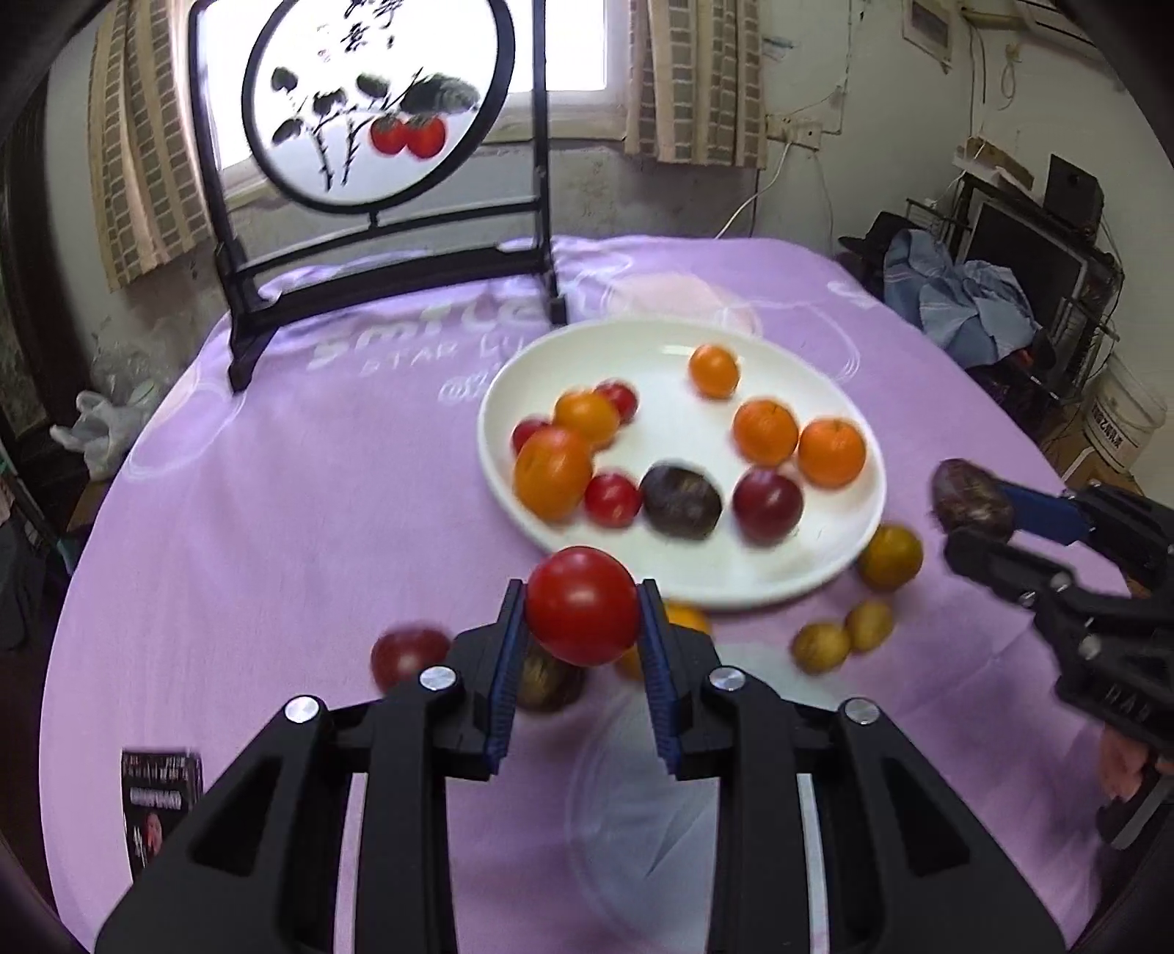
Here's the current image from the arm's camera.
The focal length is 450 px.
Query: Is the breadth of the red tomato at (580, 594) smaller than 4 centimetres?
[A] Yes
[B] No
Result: [A] Yes
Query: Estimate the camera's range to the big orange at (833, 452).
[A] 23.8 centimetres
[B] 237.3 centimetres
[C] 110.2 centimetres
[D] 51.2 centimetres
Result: [A] 23.8 centimetres
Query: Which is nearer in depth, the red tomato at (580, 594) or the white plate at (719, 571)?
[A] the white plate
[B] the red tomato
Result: [B] the red tomato
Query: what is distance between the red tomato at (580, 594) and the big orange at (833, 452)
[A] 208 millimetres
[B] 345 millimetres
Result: [A] 208 millimetres
